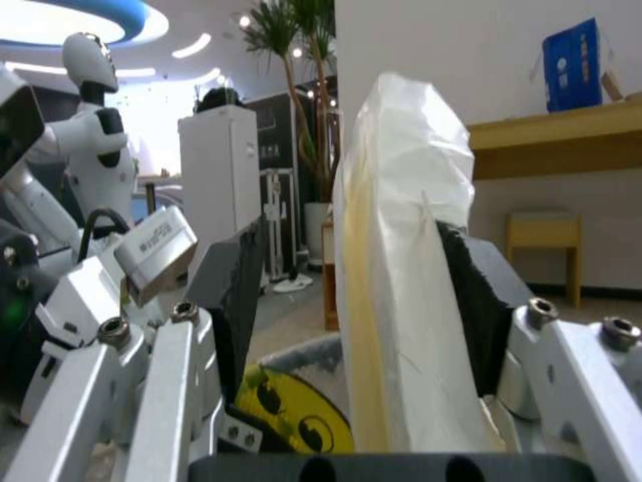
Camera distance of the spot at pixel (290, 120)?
~3225mm.
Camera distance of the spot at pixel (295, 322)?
~1955mm.
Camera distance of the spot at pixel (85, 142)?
~1172mm.
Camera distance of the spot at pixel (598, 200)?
~1875mm.
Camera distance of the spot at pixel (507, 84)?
~2001mm.
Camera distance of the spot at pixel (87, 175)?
~1253mm.
